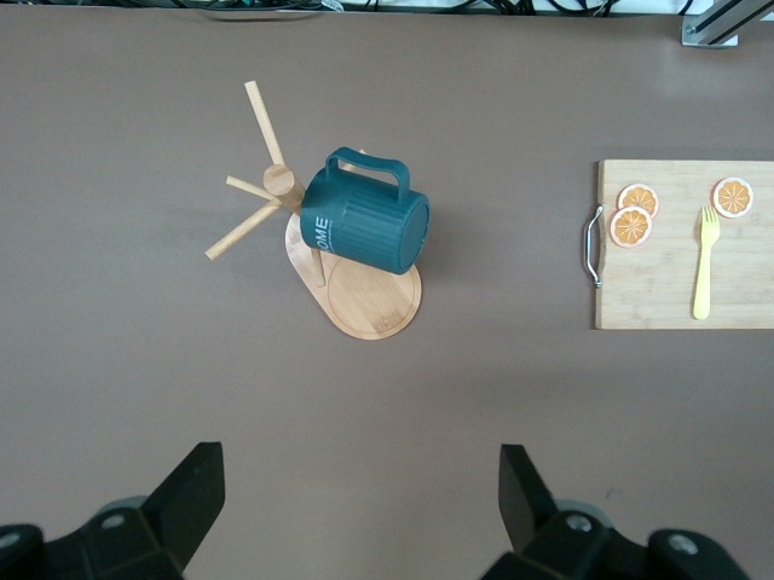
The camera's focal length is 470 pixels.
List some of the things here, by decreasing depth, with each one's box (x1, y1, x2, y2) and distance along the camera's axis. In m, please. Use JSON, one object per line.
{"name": "wooden cutting board", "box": [596, 160, 774, 329], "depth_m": 0.658}
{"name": "orange slice", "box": [711, 178, 753, 218], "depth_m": 0.655}
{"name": "yellow fork", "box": [693, 207, 720, 320], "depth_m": 0.652}
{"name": "orange slice", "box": [617, 184, 659, 218], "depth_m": 0.648}
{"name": "orange slice", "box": [610, 205, 653, 248], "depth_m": 0.646}
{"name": "teal mug", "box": [300, 147, 431, 274], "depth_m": 0.397}

